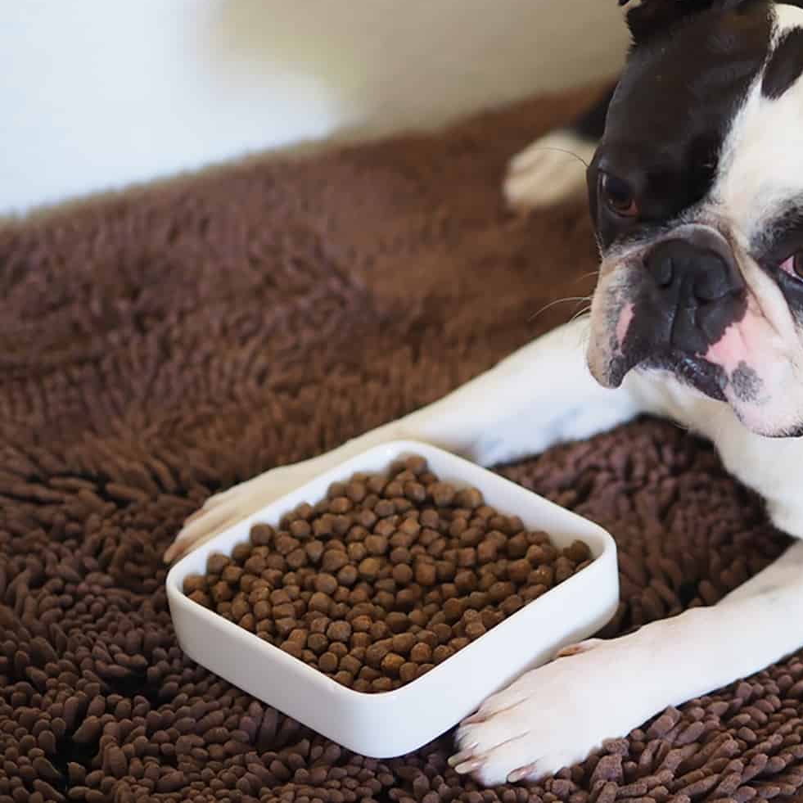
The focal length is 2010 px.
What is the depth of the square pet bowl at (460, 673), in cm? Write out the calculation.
Endpoints: (166, 580), (618, 597)
True span ≈ 16.5 cm
Span in the image = √((618 − 166)² + (597 − 580)²) = 452 px
Depth = focal length × true span ÷ span in the image = 2010 × 16.5 ÷ 452 = 73.4 cm
